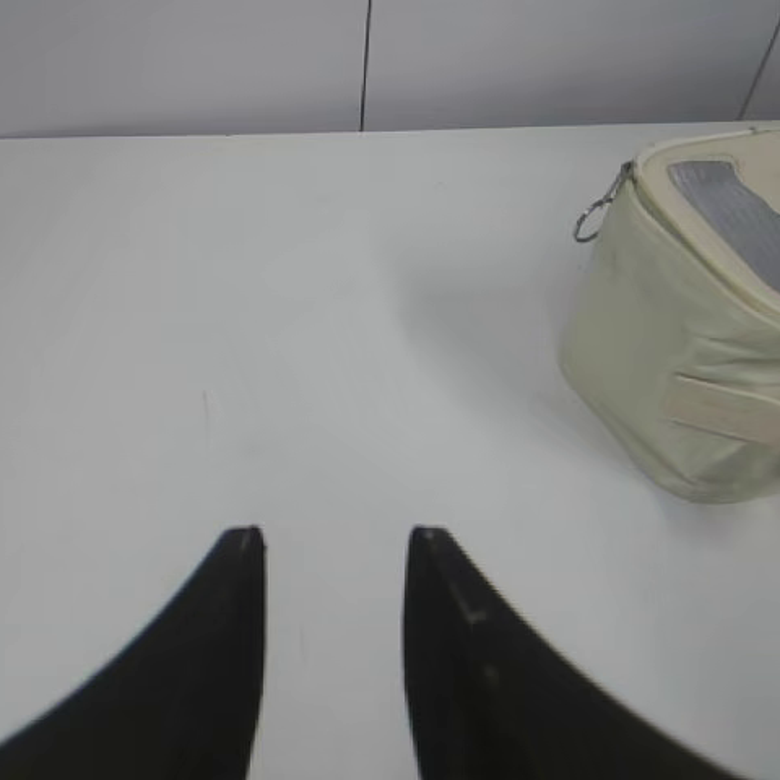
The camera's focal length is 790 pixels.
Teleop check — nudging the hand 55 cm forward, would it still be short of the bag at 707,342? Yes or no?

no

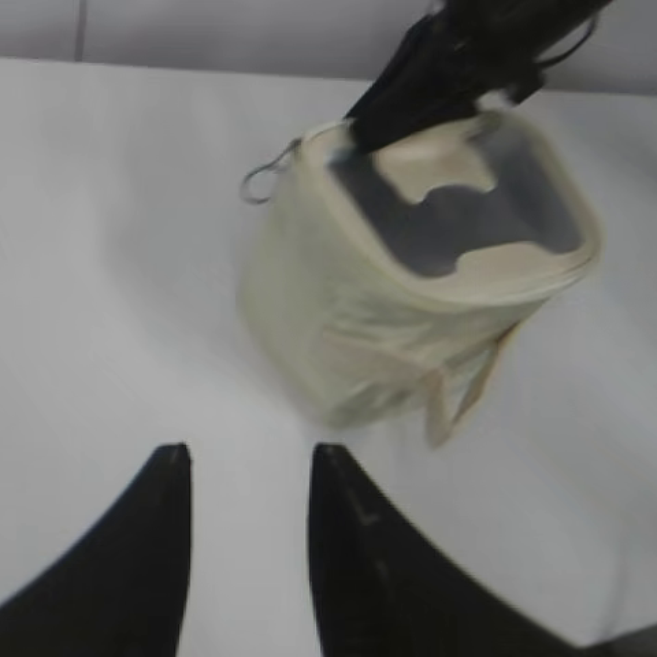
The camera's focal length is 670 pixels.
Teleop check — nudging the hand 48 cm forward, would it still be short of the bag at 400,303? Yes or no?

no

